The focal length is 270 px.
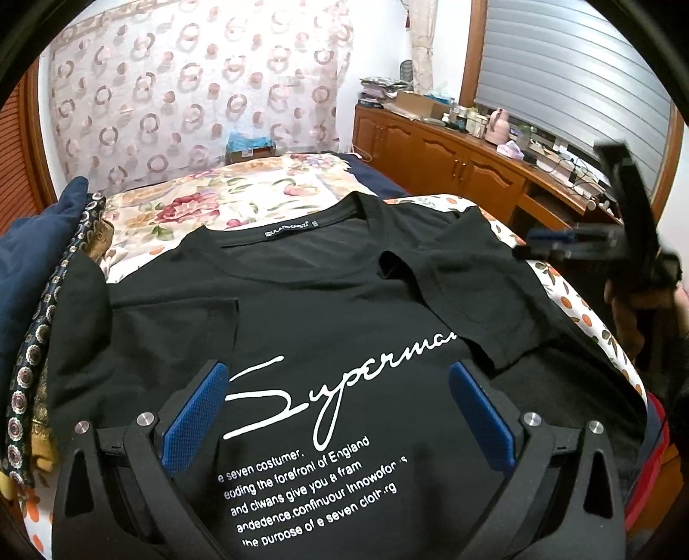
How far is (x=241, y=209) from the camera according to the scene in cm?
81.4

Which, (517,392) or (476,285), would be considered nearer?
(517,392)

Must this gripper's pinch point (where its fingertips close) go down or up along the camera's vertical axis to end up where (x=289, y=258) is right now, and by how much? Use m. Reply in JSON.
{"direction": "up", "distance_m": 0.063}

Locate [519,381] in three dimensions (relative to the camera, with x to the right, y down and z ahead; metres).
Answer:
(0.138, 0.069, 0.157)

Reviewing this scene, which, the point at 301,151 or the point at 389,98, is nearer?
the point at 389,98

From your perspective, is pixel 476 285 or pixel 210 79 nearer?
pixel 476 285

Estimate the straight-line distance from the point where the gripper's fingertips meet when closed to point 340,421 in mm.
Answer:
43

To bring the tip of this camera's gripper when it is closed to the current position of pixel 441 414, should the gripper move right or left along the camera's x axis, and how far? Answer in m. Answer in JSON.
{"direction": "right", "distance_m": 0.065}

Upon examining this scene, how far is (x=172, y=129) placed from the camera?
126.3 cm

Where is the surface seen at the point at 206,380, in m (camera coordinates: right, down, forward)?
(-0.050, 0.035, 0.089)

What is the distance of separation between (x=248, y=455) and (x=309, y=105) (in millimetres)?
2029

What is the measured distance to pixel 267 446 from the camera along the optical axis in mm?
127

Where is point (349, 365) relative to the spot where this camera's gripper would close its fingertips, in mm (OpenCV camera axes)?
(8, 15, 38)

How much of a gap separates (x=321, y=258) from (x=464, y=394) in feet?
0.593

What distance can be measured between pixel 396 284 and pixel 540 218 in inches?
43.57

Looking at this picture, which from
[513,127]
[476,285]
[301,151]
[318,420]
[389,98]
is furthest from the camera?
[301,151]

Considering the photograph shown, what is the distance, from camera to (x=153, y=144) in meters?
1.257

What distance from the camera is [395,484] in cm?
11.0

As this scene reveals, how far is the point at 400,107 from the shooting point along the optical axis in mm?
1408

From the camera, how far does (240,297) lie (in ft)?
0.657

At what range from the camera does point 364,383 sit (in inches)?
6.29

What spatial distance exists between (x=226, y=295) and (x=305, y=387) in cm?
9.9

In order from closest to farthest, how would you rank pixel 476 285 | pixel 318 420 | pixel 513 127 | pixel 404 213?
pixel 318 420 → pixel 476 285 → pixel 404 213 → pixel 513 127

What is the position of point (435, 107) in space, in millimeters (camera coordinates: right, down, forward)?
(603, -1122, 1269)

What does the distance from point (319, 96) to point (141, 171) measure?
1361mm

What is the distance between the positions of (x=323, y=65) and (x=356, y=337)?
2.002 meters

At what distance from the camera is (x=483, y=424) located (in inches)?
2.86
